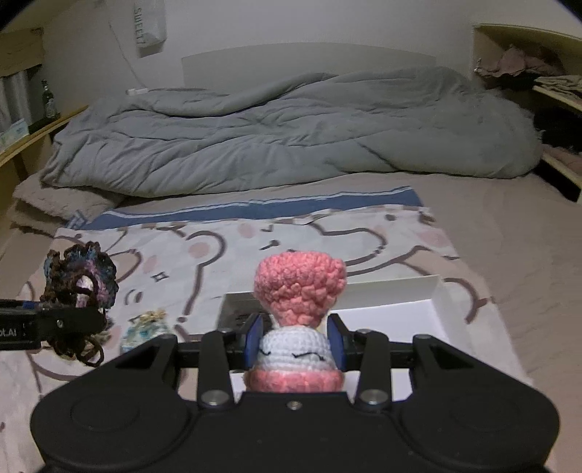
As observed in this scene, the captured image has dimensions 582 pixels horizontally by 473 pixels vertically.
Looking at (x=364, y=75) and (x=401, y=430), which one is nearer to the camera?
(x=401, y=430)

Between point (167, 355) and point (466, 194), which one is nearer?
point (167, 355)

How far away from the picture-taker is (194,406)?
5.2 cm

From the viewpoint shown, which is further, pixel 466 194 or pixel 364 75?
pixel 364 75

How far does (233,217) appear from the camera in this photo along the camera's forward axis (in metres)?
0.592

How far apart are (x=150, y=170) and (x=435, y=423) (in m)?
0.830

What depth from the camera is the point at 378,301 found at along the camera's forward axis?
1.266ft

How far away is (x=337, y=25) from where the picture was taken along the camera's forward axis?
865 millimetres

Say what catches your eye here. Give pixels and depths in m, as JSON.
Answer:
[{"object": "grey duvet", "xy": [291, 138], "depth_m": 0.732}, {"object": "bear-print sheet", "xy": [226, 251], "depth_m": 0.507}, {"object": "bed", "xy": [509, 255], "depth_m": 0.458}, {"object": "shallow white box", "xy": [407, 312], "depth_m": 0.375}]

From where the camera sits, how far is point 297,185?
726 mm

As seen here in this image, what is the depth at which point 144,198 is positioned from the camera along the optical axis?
756 millimetres

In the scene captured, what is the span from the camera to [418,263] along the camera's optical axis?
1.441 ft

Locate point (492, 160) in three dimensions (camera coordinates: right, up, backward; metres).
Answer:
(0.660, 0.310, -0.701)

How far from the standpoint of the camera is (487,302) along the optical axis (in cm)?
33.4

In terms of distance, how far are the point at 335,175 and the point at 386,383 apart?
0.732 m

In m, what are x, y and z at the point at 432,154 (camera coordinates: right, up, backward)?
(0.414, 0.299, -0.714)

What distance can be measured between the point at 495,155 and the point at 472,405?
3.227 feet

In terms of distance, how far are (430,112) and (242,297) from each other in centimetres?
91.4
